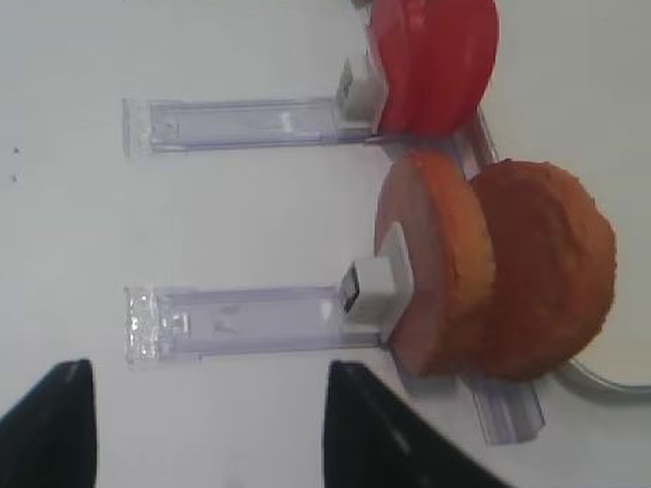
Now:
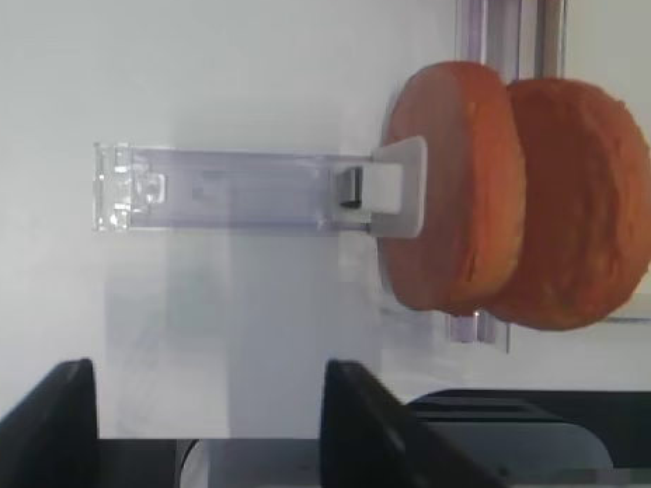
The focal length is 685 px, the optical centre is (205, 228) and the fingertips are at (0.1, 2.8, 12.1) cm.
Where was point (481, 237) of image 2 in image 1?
[454, 245]
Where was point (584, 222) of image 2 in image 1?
[548, 241]
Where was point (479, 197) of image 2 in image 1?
[442, 215]
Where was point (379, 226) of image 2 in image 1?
[385, 323]
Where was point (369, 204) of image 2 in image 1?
[366, 287]
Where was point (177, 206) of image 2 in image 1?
[201, 337]
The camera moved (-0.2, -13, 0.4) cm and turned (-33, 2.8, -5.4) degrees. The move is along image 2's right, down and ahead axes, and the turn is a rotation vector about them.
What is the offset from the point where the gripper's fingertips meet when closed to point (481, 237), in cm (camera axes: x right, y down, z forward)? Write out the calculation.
Same point in image 1: (454, 245)
Lens distortion: small
With the camera's turn undone = (454, 245) rotated by (33, -2.8, 5.4) degrees = (470, -161)
Shift in y = -161 − 237 = -398 px
Pixels from centre = -161 − 228 = -389 px
Depth = (focal length × move down − pixels from centre × move ahead) / shift = (685 × (-13) − (-389) × 0.4) / (-398) = (-8905 − (-155.6)) / (-398) = -8749.4 / (-398) = 22.0 cm
Right of the camera = (x − centre x) × depth / focal length = (481 − 205) × 22.0 / 685 = 8.9 cm
Down from the camera = (y − centre y) × depth / focal length = (237 − 228) × 22.0 / 685 = 0.3 cm
From the fingertips = (right, down, depth) − fingertips = (8.9, 0.3, 22.0) − (0.1, 2.8, 12.1) = (8.8, -2.5, 9.9) cm
Would the fingertips close on that exact spot? no
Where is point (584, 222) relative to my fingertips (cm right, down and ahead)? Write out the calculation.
Same point in image 1: (548, 241)
Lens distortion: small
With the camera's turn undone = (548, 241) rotated by (33, -2.8, 5.4) degrees = (574, -153)
Shift in y = -153 − 222 = -375 px
Pixels from centre = -153 − 228 = -381 px
Depth = (focal length × move down − pixels from centre × move ahead) / shift = (685 × (-13) − (-381) × 0.4) / (-375) = (-8905 − (-152.4)) / (-375) = -8752.6 / (-375) = 23.3 cm
Right of the camera = (x − centre x) × depth / focal length = (584 − 205) × 23.3 / 685 = 12.9 cm
Down from the camera = (y − centre y) × depth / focal length = (222 − 228) × 23.3 / 685 = -0.2 cm
From the fingertips = (right, down, depth) − fingertips = (12.9, -0.2, 23.3) − (0.1, 2.8, 12.1) = (12.8, -3.0, 11.2) cm
Would the fingertips close on that exact spot? no
